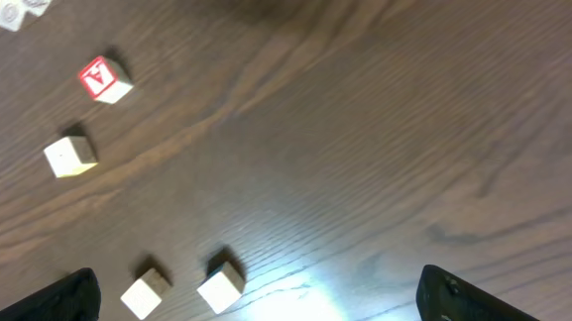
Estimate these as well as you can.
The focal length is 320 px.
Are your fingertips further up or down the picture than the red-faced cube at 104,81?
down
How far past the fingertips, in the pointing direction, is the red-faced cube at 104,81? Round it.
23 centimetres
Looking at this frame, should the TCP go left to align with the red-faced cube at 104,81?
yes
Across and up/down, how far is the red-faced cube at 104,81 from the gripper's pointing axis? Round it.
left: 14 centimetres / up: 3 centimetres
